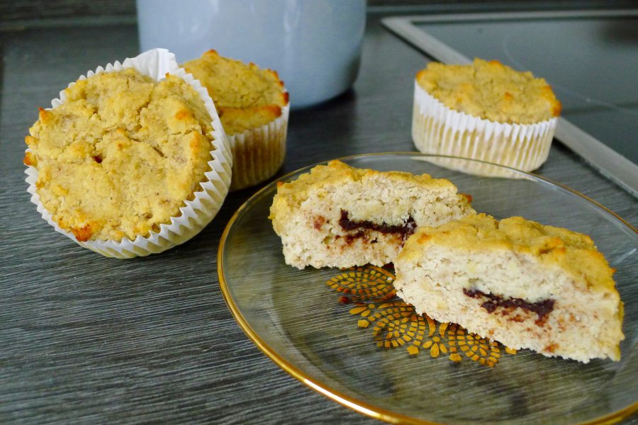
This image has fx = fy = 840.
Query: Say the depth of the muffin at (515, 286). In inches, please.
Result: 10.0 inches
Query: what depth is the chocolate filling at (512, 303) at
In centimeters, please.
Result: 25.7 centimeters
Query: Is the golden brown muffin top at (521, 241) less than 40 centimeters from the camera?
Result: yes
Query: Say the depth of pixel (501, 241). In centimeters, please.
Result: 25.3 centimeters
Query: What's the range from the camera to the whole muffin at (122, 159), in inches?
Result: 10.9 inches
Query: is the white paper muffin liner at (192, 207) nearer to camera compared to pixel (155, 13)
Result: yes
